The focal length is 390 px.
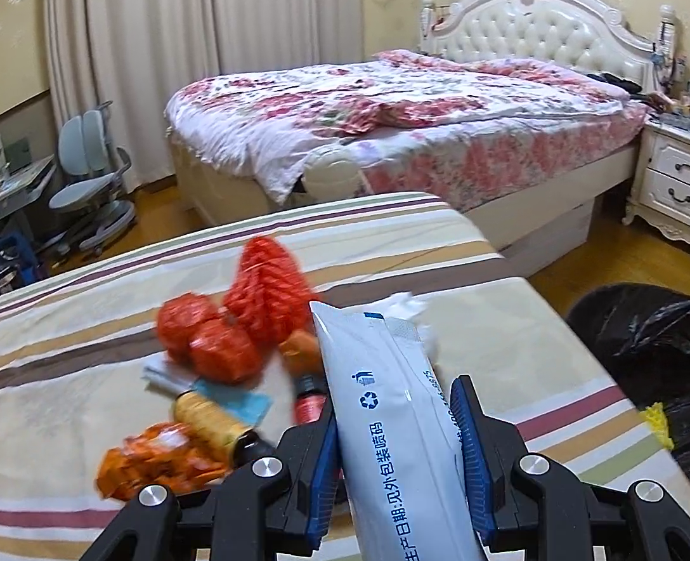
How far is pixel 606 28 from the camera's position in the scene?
143.8 centimetres

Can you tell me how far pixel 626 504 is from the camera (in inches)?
2.04

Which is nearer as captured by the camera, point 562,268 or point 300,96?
point 300,96

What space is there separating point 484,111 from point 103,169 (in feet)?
7.29

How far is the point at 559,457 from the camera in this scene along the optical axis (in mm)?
158

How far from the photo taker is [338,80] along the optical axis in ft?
4.92

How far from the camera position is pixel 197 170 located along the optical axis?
5.395 feet

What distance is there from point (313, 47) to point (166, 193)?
1.59m

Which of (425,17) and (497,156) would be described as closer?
(497,156)

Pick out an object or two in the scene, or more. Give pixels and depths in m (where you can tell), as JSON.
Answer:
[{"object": "striped bed cover", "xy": [45, 327]}, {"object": "yellow thread spool", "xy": [207, 419]}, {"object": "cover remain red net bags", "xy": [261, 289]}, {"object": "orange wrapper", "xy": [153, 457], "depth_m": 0.147}, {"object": "white nightstand", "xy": [689, 181], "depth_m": 1.160}, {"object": "floral quilt", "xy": [394, 118], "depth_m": 0.720}]

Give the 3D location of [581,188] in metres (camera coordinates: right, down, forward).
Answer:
(0.835, -0.344, 1.180)

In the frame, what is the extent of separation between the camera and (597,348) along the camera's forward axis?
0.36 metres

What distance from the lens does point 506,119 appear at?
866mm

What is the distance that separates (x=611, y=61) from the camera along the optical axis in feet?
4.93

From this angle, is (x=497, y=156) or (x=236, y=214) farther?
(x=236, y=214)

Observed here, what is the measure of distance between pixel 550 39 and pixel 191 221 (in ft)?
7.65

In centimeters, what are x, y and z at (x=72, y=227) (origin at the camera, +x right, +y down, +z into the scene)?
(-183.1, -36.4, 210.9)

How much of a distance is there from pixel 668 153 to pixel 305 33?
8.625 feet
